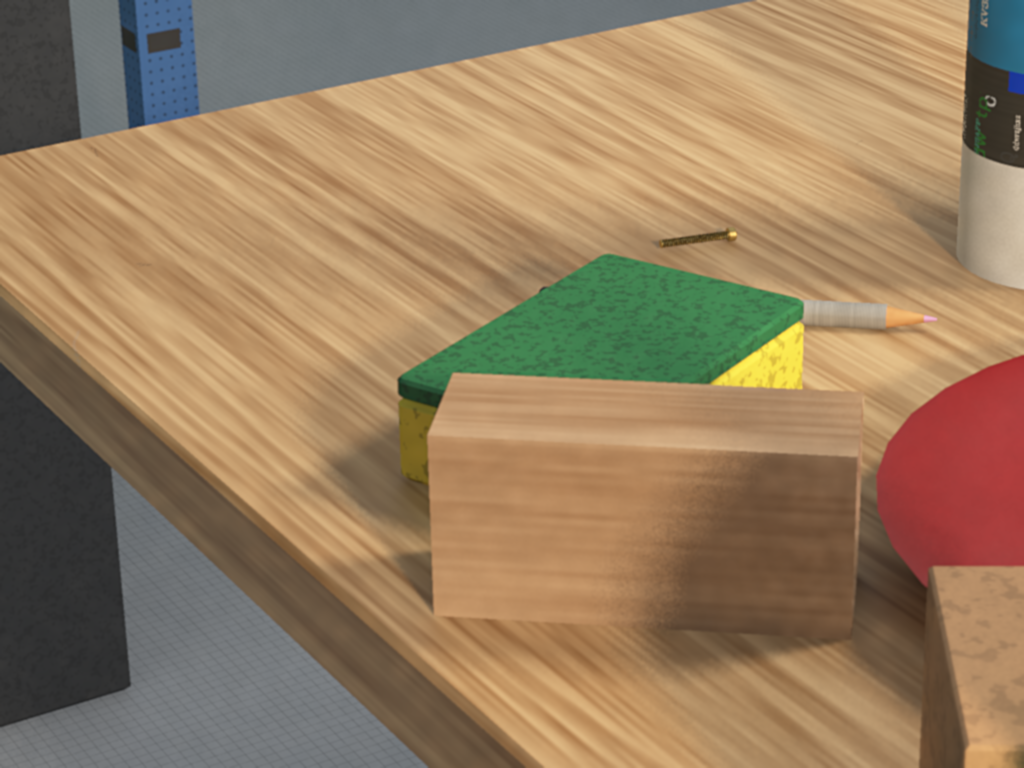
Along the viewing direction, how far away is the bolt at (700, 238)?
91.8 centimeters
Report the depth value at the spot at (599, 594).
69.2 centimeters
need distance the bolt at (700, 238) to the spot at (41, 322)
21.5 centimeters
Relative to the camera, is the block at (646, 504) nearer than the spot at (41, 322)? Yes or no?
yes
